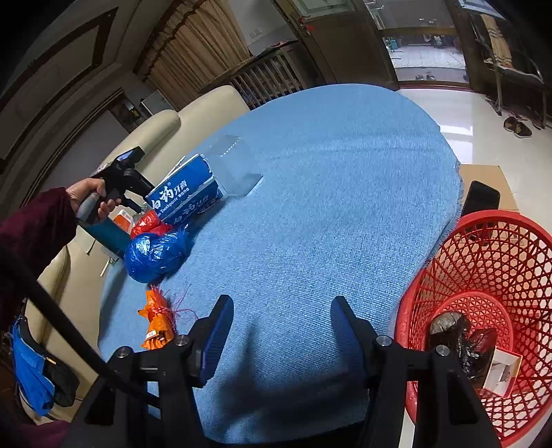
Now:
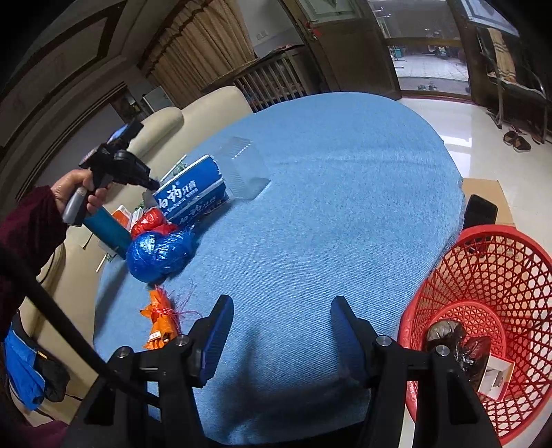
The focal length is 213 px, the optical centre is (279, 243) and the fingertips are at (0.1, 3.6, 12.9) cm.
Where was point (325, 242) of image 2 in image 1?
[314, 233]
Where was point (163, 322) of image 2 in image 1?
[158, 320]
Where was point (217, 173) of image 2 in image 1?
[208, 171]
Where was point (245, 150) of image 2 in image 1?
[234, 146]
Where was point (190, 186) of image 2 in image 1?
[182, 186]
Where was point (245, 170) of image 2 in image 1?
[236, 167]
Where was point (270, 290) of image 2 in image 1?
[259, 285]
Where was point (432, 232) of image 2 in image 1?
[426, 219]
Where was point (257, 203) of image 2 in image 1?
[250, 199]
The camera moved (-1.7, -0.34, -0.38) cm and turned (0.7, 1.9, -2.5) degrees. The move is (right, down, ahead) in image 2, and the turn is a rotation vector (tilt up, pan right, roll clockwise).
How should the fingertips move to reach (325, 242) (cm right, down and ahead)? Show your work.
Match in image 1: (314, 233)
Lens distortion: small
Corrected for the turn = (314, 233) rotated by (-0.7, -1.9, 2.5) degrees = (307, 237)
Parallax in x = 307 - 325 = -18 px
Pixels from centre = 307 - 279 = 28 px
Depth = (focal length * move right - pixels from centre * move ahead) / parallax = (213 * (-1.7) - 28 * (-0.38)) / (-18) = (-362.1 - (-10.64)) / (-18) = -351.46 / (-18) = 19.5 cm
Right of the camera = (x - centre x) * depth / focal length = (325 - 279) * 19.5 / 213 = 4.2 cm
Down from the camera = (y - centre y) * depth / focal length = (242 - 243) * 19.5 / 213 = -0.1 cm
From the fingertips = (right, down, depth) - fingertips = (4.2, -0.1, 19.5) - (0.1, 3.6, 12.9) = (4.1, -3.7, 6.6) cm
Between the fingers? no
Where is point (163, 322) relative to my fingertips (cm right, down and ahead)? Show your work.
Match in image 1: (158, 320)
Lens distortion: too large to triangulate
Depth ≈ 18.5 cm
Right of the camera ≈ -12.0 cm
Down from the camera ≈ 8.2 cm
From the fingertips = (right, down, depth) - fingertips = (-12.0, 8.2, 18.5) - (0.1, 3.6, 12.9) = (-12.1, 4.6, 5.6) cm
Between the fingers? no
